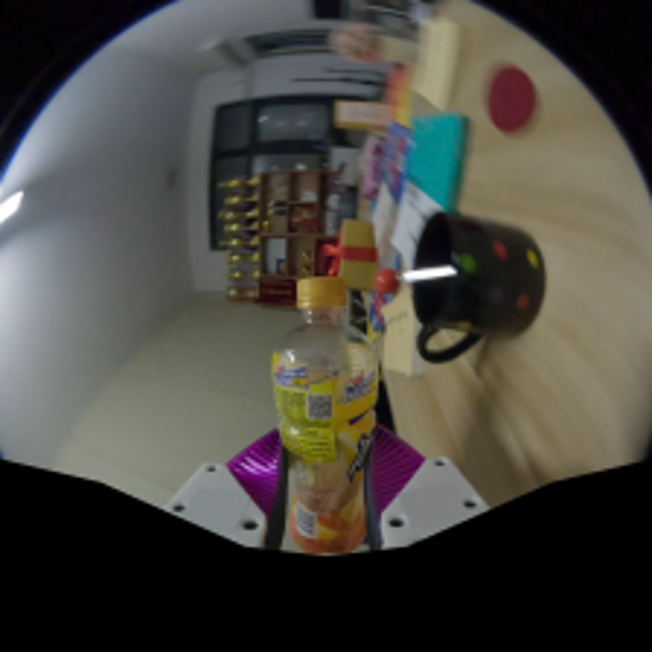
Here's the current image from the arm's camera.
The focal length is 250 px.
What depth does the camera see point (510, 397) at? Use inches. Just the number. 6
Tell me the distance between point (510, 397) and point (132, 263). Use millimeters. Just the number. 3086
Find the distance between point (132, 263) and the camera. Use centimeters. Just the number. 211
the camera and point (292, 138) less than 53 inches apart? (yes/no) No.
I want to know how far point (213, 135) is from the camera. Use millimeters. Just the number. 2536
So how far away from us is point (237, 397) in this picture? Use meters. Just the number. 1.92
